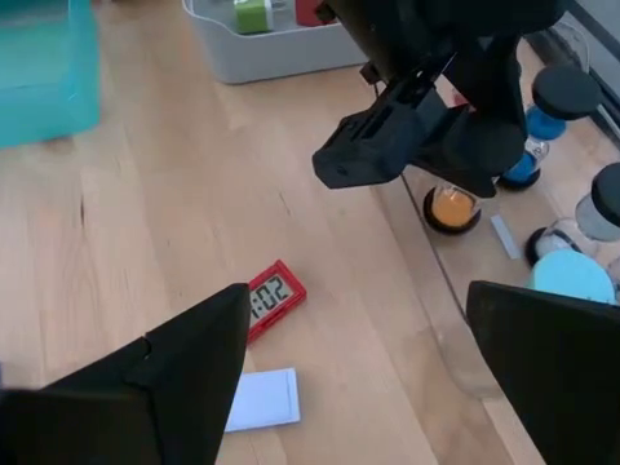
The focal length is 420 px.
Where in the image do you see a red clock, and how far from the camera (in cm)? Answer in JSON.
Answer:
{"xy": [269, 297], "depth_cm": 31.6}

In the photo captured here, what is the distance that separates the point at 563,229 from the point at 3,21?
59.7 centimetres

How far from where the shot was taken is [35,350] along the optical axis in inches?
12.34

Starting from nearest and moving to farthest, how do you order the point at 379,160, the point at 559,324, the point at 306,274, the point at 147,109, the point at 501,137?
1. the point at 559,324
2. the point at 379,160
3. the point at 501,137
4. the point at 306,274
5. the point at 147,109

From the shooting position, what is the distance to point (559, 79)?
0.946 ft

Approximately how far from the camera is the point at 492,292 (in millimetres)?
93

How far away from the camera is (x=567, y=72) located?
291 millimetres

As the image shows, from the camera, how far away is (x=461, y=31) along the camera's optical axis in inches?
7.85

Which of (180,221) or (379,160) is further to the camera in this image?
(180,221)

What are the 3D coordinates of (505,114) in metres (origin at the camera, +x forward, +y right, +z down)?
(0.257, 0.123, -0.074)

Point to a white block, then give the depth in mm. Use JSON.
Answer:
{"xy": [258, 397], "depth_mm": 282}

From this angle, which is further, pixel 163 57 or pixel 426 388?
pixel 163 57

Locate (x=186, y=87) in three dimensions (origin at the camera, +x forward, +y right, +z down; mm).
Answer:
(424, -123, -146)

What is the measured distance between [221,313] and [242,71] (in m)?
0.370

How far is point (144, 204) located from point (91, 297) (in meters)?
0.087

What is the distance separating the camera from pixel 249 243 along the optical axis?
348 mm

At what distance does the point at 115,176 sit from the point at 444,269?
0.296 metres

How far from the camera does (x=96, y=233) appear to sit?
355mm

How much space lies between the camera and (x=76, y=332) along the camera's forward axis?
12.56 inches
